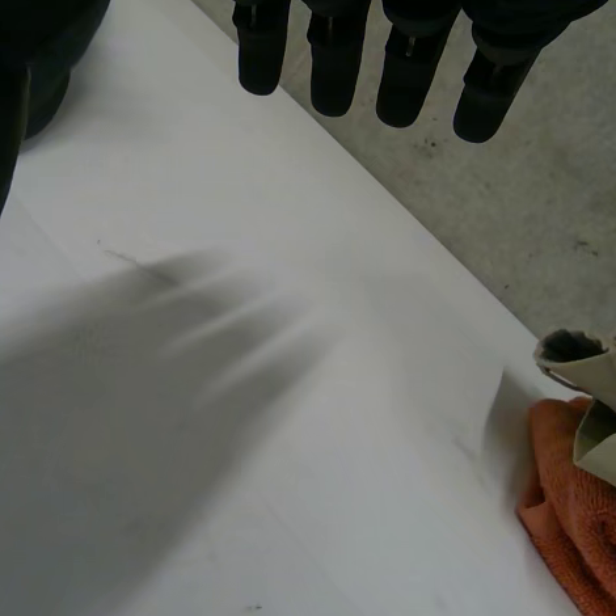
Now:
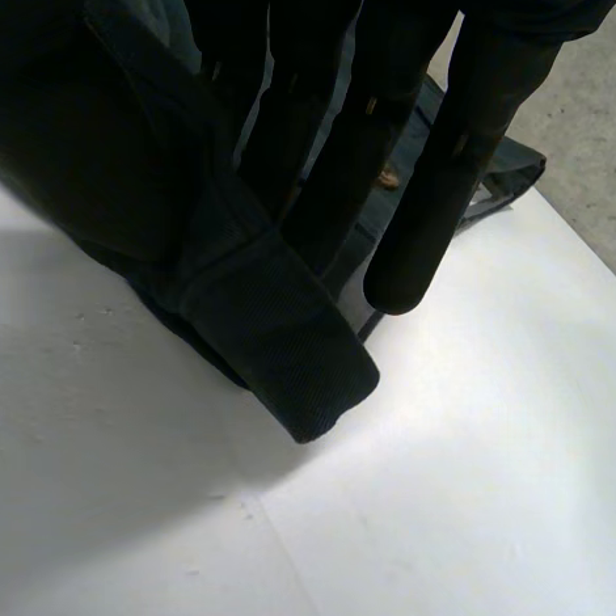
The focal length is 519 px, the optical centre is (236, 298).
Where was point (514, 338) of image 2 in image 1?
[346, 296]
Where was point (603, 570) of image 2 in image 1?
[405, 432]
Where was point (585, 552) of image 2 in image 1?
[394, 424]
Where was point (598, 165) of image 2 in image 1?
[402, 143]
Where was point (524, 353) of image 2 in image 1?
[354, 305]
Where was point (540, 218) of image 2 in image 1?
[364, 192]
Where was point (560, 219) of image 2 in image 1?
[381, 188]
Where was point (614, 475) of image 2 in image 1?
[415, 376]
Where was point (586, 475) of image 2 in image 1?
[396, 379]
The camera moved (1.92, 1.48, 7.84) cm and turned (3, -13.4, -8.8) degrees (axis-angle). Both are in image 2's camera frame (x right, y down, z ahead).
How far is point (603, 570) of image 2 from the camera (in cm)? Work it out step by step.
Match in image 1: (405, 432)
Lens distortion: small
Without the rotation = (405, 432) rotated by (-3, 13.4, 8.8) degrees = (528, 516)
Disparity in x = 528 - 603 = -75 px
Pixels from centre = 528 - 236 = 292 px
Depth = (focal length * move right - pixels from centre * move ahead) / disparity = (519 * 1.92 - 292 * 7.84) / (-75) = (996.48 - 2289.28) / (-75) = -1292.8 / (-75) = 17.2 cm
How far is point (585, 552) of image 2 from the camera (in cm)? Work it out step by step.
Match in image 1: (394, 424)
Lens distortion: small
Without the rotation = (394, 424) rotated by (-3, 13.4, 8.8) degrees = (516, 504)
Disparity in x = 516 - 585 = -69 px
Pixels from centre = 516 - 236 = 280 px
Depth = (focal length * move right - pixels from centre * move ahead) / disparity = (519 * 1.92 - 280 * 7.84) / (-69) = (996.48 - 2195.2) / (-69) = -1198.72 / (-69) = 17.4 cm
